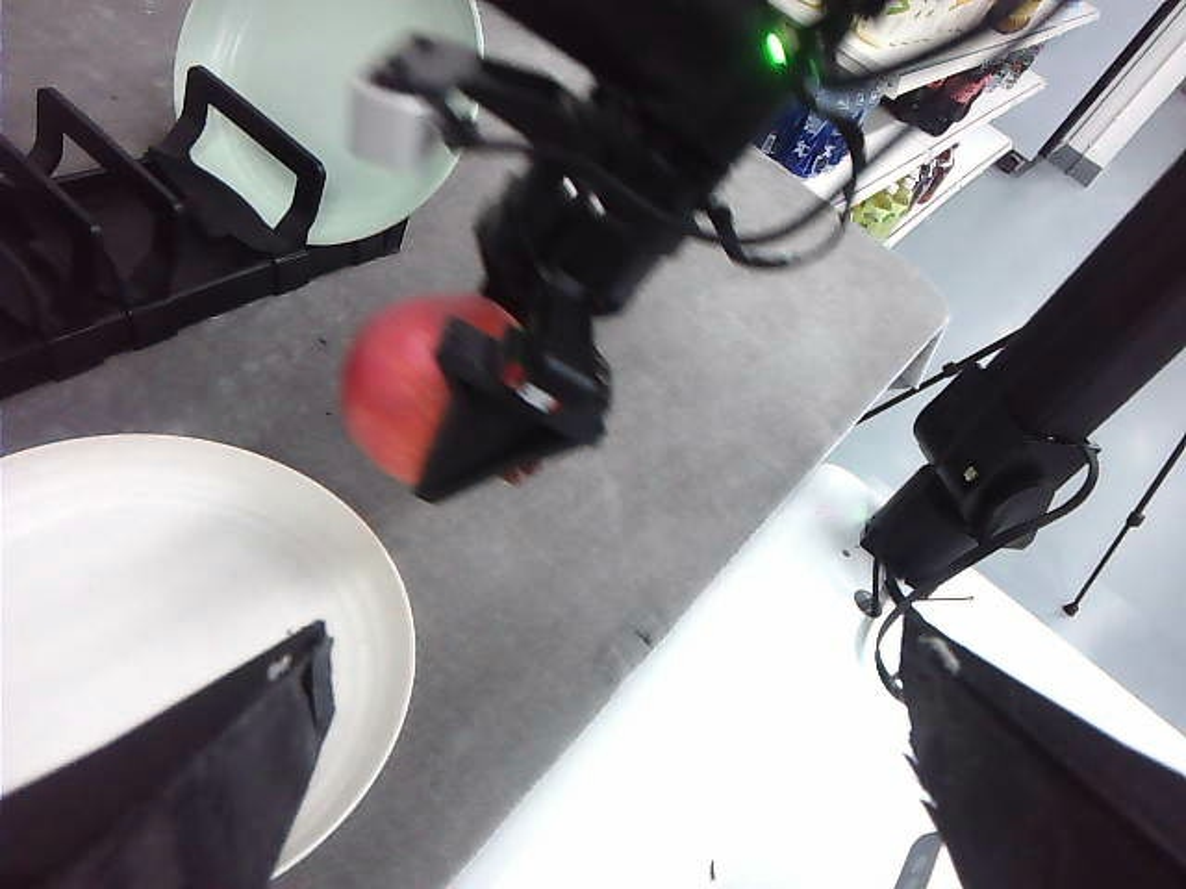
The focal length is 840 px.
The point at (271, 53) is 0.076 meters above the tabletop.
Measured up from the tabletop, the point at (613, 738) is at 0.000 meters.
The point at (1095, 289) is 0.224 meters above the tabletop.
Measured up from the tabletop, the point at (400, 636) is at 0.023 meters.
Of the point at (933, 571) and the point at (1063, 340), the point at (1063, 340) is higher.
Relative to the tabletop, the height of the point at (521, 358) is 0.168 meters.
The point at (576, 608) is 0.000 meters above the tabletop.
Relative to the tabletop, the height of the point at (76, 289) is 0.030 meters.
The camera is 0.358 meters above the tabletop.
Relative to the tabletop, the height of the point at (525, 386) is 0.164 meters.
